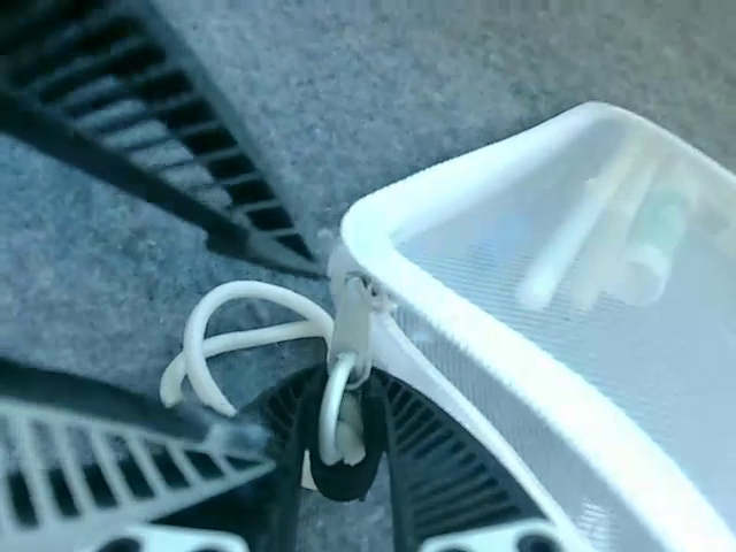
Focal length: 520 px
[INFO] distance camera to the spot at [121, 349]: 192 millimetres
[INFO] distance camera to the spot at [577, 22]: 427 millimetres
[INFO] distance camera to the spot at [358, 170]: 275 millimetres
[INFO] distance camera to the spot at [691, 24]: 473 millimetres
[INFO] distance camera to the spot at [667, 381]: 241 millimetres
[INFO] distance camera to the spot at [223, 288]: 205 millimetres
